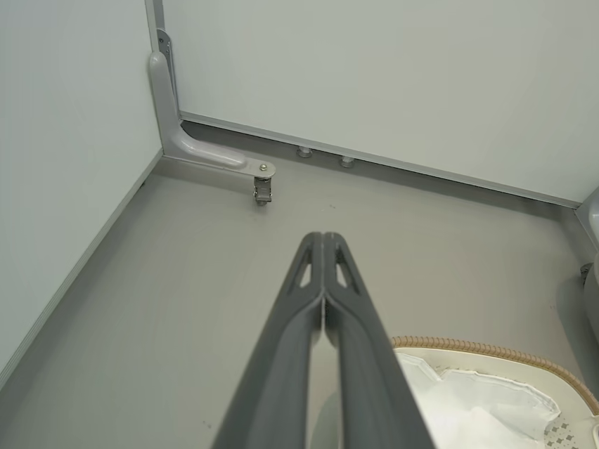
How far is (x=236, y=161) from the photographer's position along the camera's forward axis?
61.0 centimetres

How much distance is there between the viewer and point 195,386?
1.415ft

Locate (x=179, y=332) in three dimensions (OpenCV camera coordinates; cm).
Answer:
(-15.9, 14.4, 46.7)

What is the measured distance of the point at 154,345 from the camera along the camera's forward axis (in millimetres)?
447

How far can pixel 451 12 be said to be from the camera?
0.54 metres

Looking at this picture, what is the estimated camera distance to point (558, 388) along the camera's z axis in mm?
387

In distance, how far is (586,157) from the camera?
0.69 m

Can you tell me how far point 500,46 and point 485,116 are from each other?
133 mm

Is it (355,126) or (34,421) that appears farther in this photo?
(355,126)

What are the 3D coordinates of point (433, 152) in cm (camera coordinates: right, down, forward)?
(28.8, -15.4, 72.9)

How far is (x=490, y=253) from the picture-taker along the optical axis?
692 mm

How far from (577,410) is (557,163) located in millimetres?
532

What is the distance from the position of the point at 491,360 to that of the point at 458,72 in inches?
19.24

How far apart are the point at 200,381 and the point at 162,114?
0.44 meters

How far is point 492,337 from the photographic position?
0.57 meters

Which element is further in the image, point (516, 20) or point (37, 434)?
point (516, 20)

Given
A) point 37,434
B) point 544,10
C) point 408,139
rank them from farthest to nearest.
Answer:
1. point 408,139
2. point 544,10
3. point 37,434

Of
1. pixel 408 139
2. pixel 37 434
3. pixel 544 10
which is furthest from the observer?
pixel 408 139

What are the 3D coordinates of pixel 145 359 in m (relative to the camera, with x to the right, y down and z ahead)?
(-0.191, 0.169, 0.435)

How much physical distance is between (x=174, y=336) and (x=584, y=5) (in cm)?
79.2

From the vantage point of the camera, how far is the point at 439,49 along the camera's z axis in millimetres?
586

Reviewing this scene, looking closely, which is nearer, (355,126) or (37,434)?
(37,434)

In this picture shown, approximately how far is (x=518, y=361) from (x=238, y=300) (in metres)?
0.37
